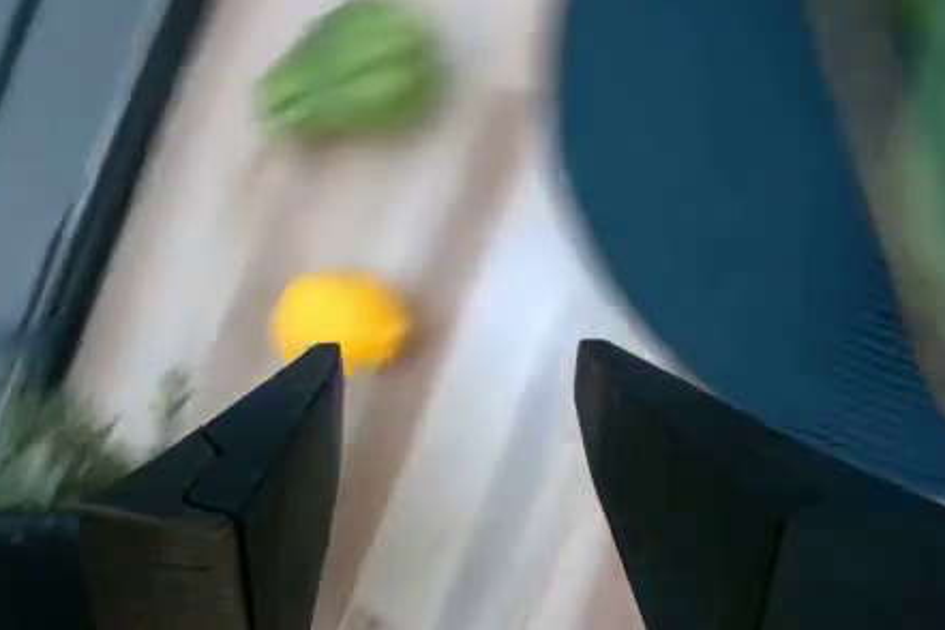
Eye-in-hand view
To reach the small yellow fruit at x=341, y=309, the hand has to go left.
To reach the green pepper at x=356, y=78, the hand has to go left.
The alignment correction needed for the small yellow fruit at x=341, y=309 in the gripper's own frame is 0.036 meters left and 0.081 meters down.
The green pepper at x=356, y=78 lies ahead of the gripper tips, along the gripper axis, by 0.242 meters.
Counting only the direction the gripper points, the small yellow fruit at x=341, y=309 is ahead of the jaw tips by 0.202 meters.
